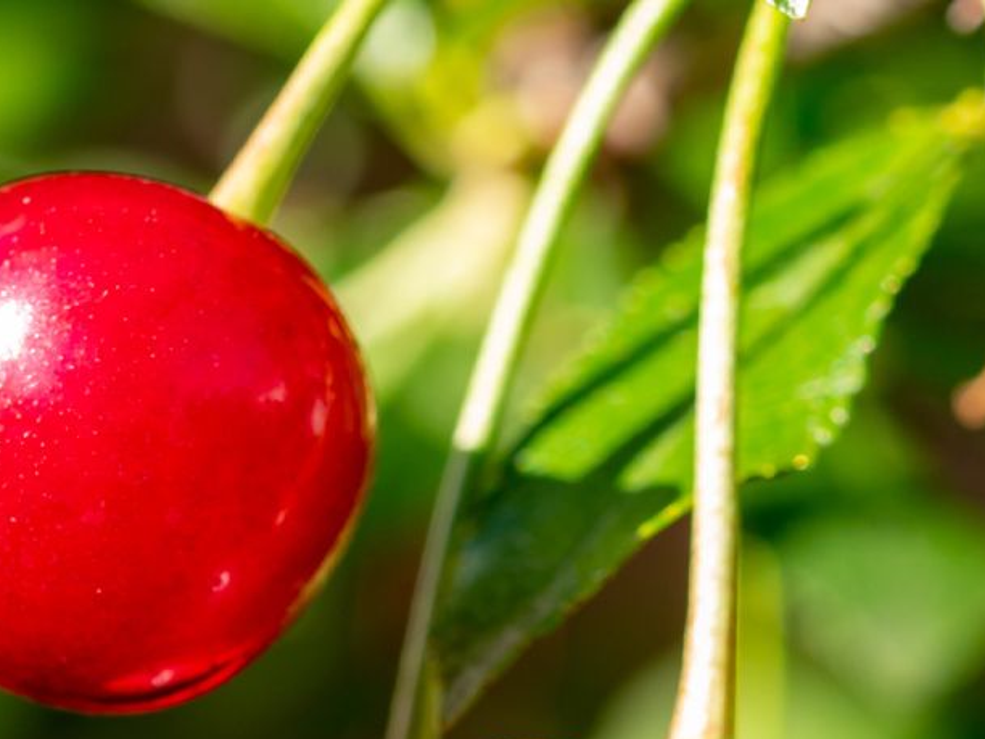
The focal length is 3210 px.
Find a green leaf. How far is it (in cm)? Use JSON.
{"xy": [647, 392], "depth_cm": 13.1}
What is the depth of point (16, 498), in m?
0.113
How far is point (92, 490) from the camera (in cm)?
11.3
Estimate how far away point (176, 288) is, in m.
0.114
